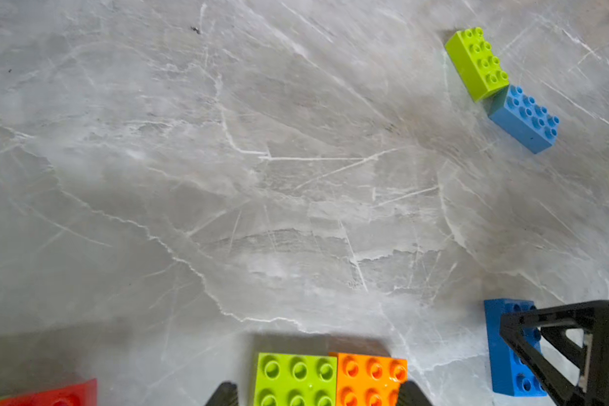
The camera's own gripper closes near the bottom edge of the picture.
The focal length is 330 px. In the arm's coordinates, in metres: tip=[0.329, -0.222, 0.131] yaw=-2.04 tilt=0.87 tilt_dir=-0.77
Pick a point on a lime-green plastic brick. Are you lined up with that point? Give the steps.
Lime-green plastic brick: pixel (294, 393)
Going straight down, the gripper lands at: (257, 374)
Error right in the picture ≈ 0.022 m
Error up in the picture ≈ -0.010 m
Picture right, in the arm's axes = (cos(yaw), sin(yaw)) = (cos(-2.04), sin(-2.04)) = (-0.452, -0.892)
Picture up, in the arm's axes = (-sin(yaw), cos(yaw)) = (0.892, -0.452)
Move = error right × picture right + error up × picture up = 0.022 × (-0.452, -0.892) + (-0.010) × (0.892, -0.452) = (-0.019, -0.015) m
Target = tip + move = (0.329, -0.222) + (-0.019, -0.015) = (0.310, -0.237) m
Length of the move = √((-0.019)² + (-0.015)²) = 0.024 m
Lined up (within 0.02 m)? 0.024 ≥ 0.02, so no
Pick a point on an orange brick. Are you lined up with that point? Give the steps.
Orange brick: pixel (369, 381)
Going straight down, the gripper lands at: (257, 374)
Error right in the picture ≈ 0.069 m
Error up in the picture ≈ -0.005 m
Picture right, in the arm's axes = (cos(yaw), sin(yaw)) = (cos(-2.04), sin(-2.04)) = (-0.452, -0.892)
Picture up, in the arm's axes = (-sin(yaw), cos(yaw)) = (0.892, -0.452)
Move = error right × picture right + error up × picture up = 0.069 × (-0.452, -0.892) + (-0.005) × (0.892, -0.452) = (-0.036, -0.059) m
Target = tip + move = (0.329, -0.222) + (-0.036, -0.059) = (0.293, -0.281) m
Length of the move = √((-0.036)² + (-0.059)²) = 0.069 m
Lined up (within 0.02 m)? 0.069 ≥ 0.02, so no
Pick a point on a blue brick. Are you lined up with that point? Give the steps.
Blue brick: pixel (524, 119)
Going straight down, the gripper lands at: (257, 374)
Error right in the picture ≈ 0.242 m
Error up in the picture ≈ 0.201 m
Picture right, in the arm's axes = (cos(yaw), sin(yaw)) = (cos(-2.04), sin(-2.04)) = (-0.452, -0.892)
Picture up, in the arm's axes = (-sin(yaw), cos(yaw)) = (0.892, -0.452)
Move = error right × picture right + error up × picture up = 0.242 × (-0.452, -0.892) + 0.201 × (0.892, -0.452) = (0.070, -0.307) m
Target = tip + move = (0.329, -0.222) + (0.070, -0.307) = (0.399, -0.529) m
Length of the move = √(0.070² + (-0.307)²) = 0.315 m
Lined up (within 0.02 m)? 0.315 ≥ 0.02, so no
